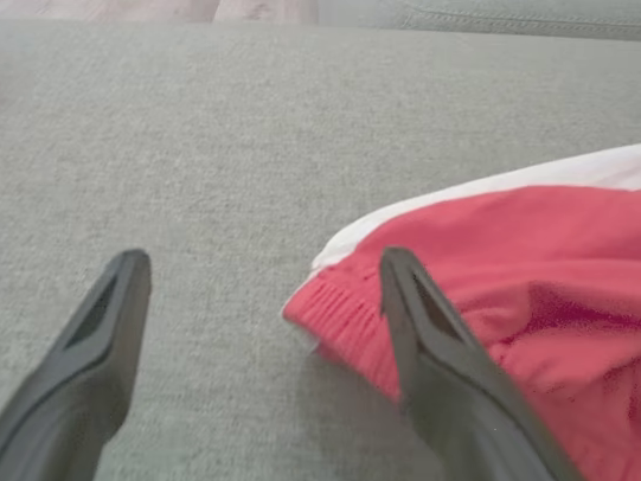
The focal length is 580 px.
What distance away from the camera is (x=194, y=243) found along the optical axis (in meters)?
0.198

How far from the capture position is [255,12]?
1508 mm

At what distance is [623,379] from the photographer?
121mm

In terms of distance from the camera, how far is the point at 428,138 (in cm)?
26.0

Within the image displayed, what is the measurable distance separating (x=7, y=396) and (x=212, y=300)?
0.063m

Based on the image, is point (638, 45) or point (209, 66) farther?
point (638, 45)

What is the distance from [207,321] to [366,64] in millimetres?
206

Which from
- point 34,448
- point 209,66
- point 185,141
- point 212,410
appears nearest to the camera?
point 34,448

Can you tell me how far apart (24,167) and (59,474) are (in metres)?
0.193

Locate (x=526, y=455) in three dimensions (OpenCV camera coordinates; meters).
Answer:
(0.024, 0.025, 0.071)

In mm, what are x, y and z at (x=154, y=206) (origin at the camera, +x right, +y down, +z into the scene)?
(-62, -13, 211)

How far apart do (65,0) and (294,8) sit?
0.620m

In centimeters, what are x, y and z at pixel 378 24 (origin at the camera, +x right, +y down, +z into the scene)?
(6.3, -23.7, 63.4)

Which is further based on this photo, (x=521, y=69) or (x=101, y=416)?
(x=521, y=69)

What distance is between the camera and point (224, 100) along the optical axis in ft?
0.913

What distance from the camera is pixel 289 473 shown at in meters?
0.144

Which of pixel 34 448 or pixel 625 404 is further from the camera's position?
pixel 625 404

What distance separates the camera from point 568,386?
0.114m

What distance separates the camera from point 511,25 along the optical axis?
572 mm

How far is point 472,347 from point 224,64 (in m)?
0.269

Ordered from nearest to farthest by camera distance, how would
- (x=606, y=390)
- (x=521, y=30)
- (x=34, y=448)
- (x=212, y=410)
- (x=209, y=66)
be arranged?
1. (x=34, y=448)
2. (x=606, y=390)
3. (x=212, y=410)
4. (x=209, y=66)
5. (x=521, y=30)

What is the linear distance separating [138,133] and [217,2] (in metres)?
1.445

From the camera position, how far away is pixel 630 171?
7.48 inches
